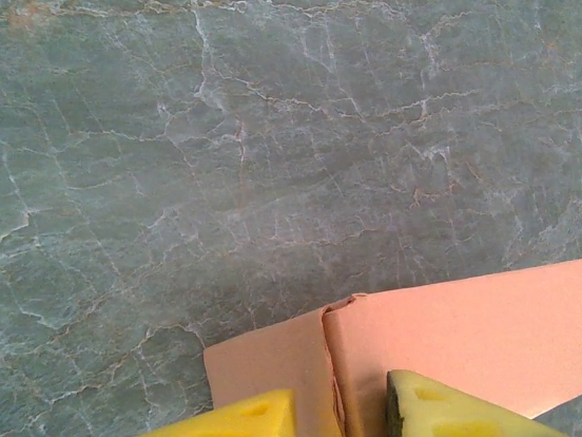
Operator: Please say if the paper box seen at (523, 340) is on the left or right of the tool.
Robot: right
